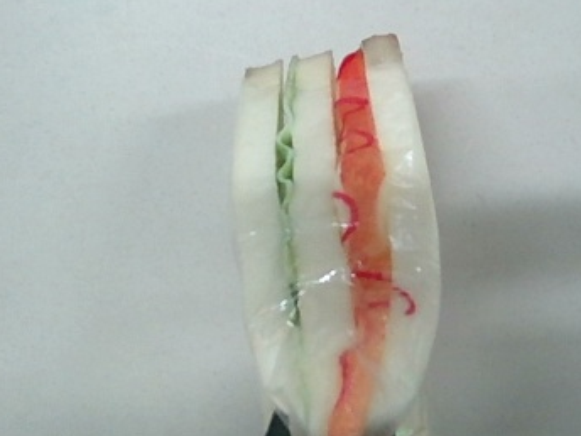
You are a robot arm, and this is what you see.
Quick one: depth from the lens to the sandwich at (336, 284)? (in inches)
The depth is 5.9 in.
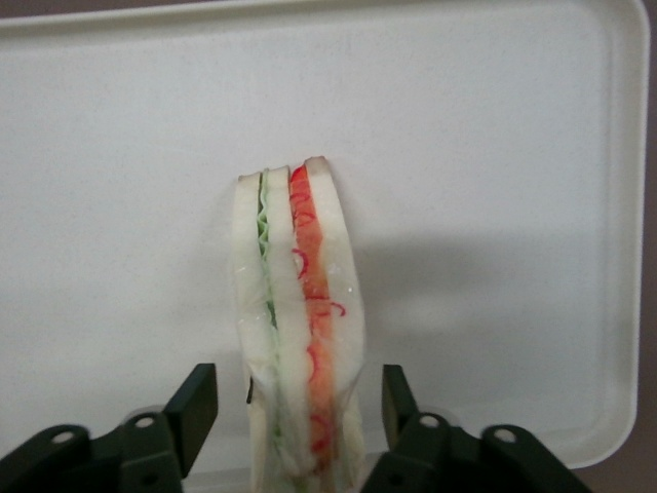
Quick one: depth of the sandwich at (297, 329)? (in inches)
The depth is 5.7 in.
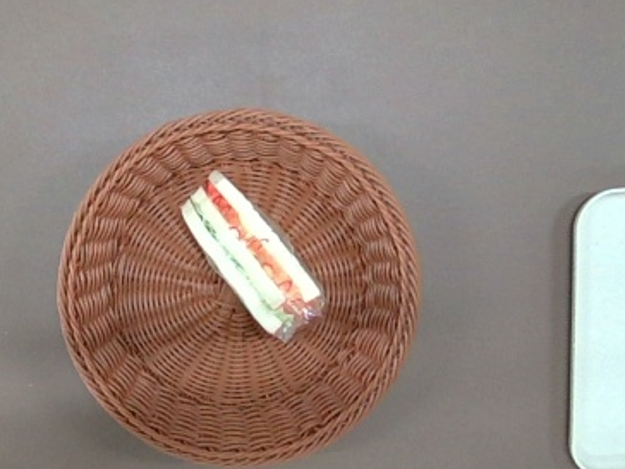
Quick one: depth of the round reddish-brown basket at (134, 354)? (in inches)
The depth is 22.3 in.
